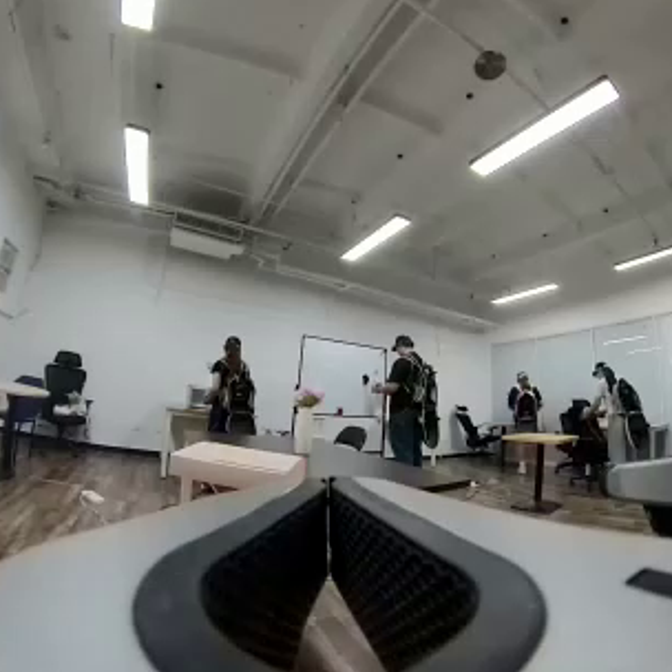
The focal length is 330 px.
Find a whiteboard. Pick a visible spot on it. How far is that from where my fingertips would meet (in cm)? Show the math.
Where the fingertips would meet: at (349, 463), depth: about 11.0 cm
Whiteboard: at (337, 368), depth: about 399.2 cm
Forward = object depth - fingertip depth = 399.2 - 11.0 = 388.2 cm
Right of the fingertips: about 11.5 cm
Down from the fingertips: about 66.0 cm
Total distance = sqrt(forward^2 + right^2 + down^2) = sqrt(388.2^2 + 11.5^2 + 66.0^2) = 393.9 cm
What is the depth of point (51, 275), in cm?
378.8
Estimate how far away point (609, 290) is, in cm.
467.3
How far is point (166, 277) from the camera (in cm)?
451.7
